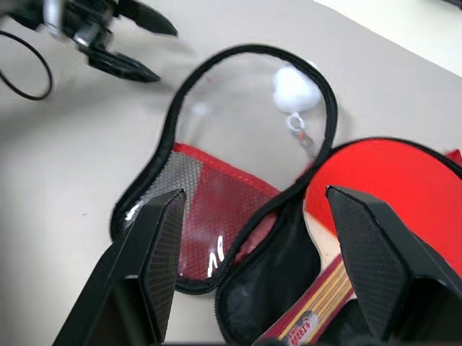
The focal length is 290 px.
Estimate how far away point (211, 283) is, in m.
0.23
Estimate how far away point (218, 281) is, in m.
0.23
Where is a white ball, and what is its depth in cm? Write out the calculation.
Position in the image: (297, 94)
Endpoints: (275, 74), (309, 108)
Size in the image = sqrt((309 - 275)^2 + (108 - 74)^2) = 48 px
Real size ≈ 5.7 cm
Depth = focal length * real size / size in the image = 290 * 5.7 / 48 = 34.4 cm
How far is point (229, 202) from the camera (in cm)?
26.7
